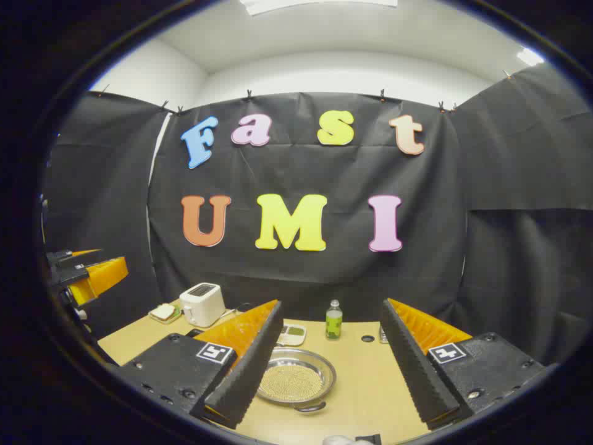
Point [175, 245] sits 0.974 m from the camera.
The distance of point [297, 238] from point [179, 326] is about 0.742 m.
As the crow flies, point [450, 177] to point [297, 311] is 1.156 m.
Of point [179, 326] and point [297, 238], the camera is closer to point [179, 326].
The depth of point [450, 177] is 0.808 m.
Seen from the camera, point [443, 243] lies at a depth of 0.808 m.
